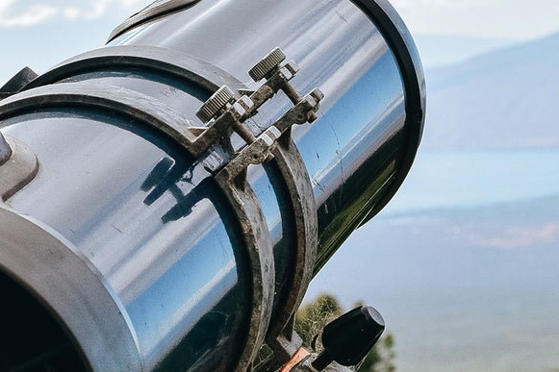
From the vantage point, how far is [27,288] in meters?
3.06

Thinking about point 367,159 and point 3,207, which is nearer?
point 3,207

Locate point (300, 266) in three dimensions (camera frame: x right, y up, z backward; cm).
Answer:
(6, -24, -426)

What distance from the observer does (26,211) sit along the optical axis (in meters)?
3.40

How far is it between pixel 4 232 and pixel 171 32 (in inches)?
63.1

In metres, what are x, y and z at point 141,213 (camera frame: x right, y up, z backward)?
(-0.35, -0.07, -3.63)

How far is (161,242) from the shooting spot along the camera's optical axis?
11.9 feet

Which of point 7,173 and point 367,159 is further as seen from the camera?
point 367,159

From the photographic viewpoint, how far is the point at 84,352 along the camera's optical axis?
3.10 meters

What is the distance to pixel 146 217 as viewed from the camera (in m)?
3.63

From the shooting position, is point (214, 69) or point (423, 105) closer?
point (214, 69)

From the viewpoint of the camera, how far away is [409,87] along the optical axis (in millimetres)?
5158

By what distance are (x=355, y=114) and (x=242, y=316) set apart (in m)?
1.07

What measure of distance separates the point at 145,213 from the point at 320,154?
995 mm

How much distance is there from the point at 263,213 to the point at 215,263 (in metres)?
0.26

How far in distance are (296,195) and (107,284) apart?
3.18 ft

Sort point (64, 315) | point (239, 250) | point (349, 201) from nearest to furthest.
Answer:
1. point (64, 315)
2. point (239, 250)
3. point (349, 201)

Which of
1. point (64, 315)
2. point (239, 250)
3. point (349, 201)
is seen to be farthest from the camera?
point (349, 201)

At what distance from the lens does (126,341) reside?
328 centimetres

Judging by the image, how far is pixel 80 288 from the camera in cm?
317

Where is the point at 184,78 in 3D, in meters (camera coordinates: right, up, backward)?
(-0.28, 0.32, -4.23)

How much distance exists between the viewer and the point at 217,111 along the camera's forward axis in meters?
3.90

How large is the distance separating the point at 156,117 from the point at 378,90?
4.22 feet
